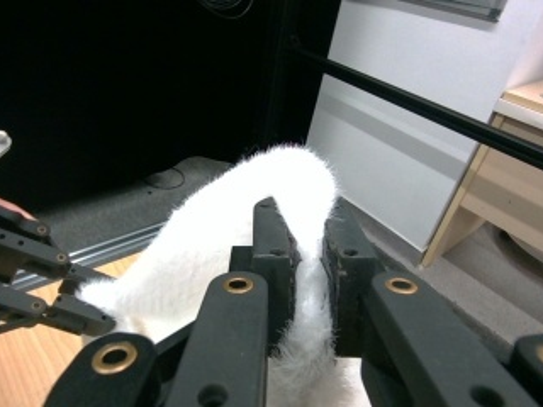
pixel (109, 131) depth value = 143.9 cm
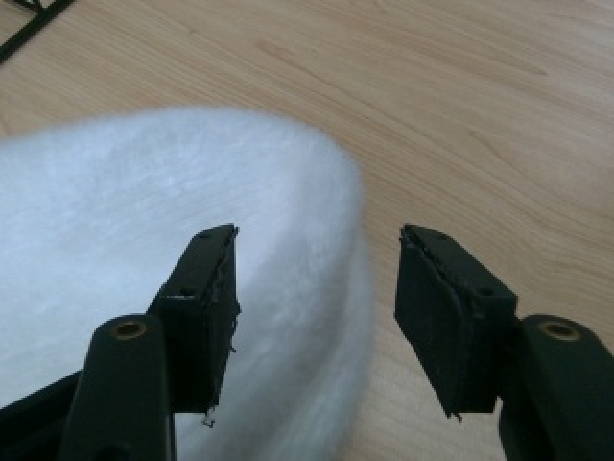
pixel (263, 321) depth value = 16.0 cm
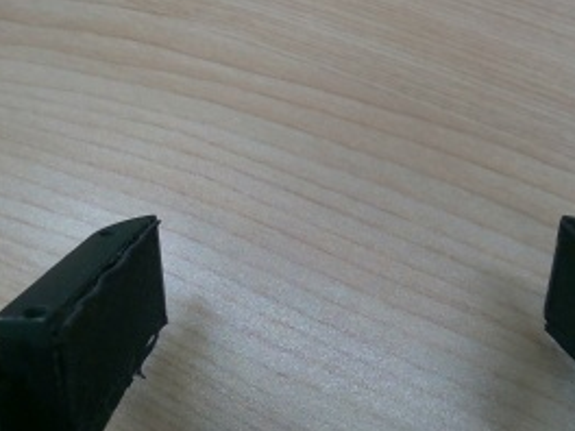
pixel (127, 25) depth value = 15.5 cm
